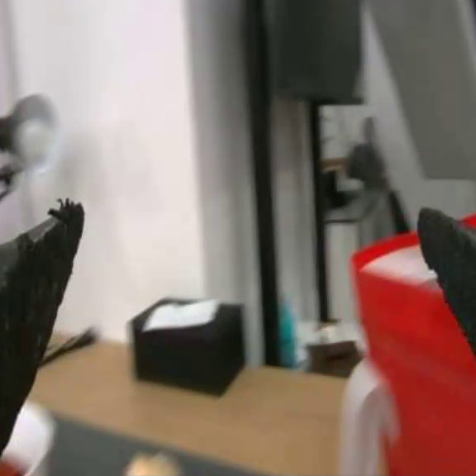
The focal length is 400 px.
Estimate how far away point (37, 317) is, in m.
0.098
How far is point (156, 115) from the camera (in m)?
0.852
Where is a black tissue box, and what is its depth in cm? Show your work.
Location: (189, 342)
Edges: (131, 344), (244, 348)
Span in the image = √((244 − 131)² + (348 − 344)²) = 113 px
Physical span ≈ 21.9 cm
Depth = focal length × physical span ÷ span in the image = 400 × 21.9 ÷ 113 = 77.5 cm
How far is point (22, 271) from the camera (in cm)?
9.2
